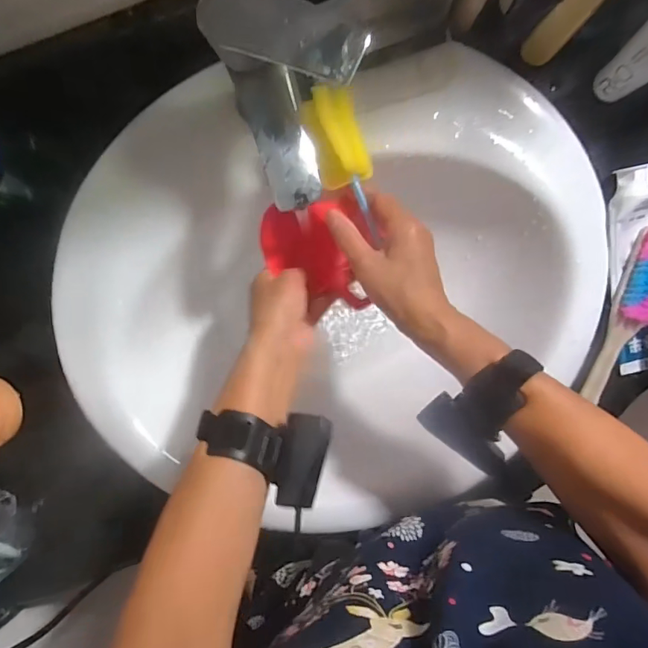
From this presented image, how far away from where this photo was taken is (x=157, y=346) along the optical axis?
0.523 meters

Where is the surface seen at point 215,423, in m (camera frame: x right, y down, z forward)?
(-0.081, 0.076, 0.363)

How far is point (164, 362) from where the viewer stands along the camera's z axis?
0.529 m

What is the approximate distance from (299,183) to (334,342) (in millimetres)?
285

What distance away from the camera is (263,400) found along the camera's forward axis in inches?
15.04

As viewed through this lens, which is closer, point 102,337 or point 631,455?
point 631,455

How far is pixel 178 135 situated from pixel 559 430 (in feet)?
1.323

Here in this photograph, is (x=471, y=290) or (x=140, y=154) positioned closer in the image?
(x=140, y=154)

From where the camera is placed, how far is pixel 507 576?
0.879 ft

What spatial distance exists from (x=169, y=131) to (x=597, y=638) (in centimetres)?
48.4

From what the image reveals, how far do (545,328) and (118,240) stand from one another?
43.0 centimetres

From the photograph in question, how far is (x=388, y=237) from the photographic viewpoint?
38.6cm

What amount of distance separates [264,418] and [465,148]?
0.325m

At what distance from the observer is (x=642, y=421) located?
74.88 inches

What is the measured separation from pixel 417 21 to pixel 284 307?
273 millimetres

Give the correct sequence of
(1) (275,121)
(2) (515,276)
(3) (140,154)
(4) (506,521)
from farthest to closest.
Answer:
(2) (515,276)
(3) (140,154)
(1) (275,121)
(4) (506,521)

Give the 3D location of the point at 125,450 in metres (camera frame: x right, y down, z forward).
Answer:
(-0.195, 0.126, 0.474)

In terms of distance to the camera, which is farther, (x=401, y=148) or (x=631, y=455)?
(x=401, y=148)

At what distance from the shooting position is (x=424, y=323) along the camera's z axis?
36.4cm

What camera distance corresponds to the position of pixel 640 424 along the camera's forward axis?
190.5 cm

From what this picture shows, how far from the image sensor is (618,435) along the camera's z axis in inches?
11.60

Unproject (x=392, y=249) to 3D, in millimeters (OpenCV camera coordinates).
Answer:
(52, -56, 383)

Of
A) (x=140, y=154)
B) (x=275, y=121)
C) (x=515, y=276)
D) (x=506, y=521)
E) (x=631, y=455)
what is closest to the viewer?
(x=631, y=455)
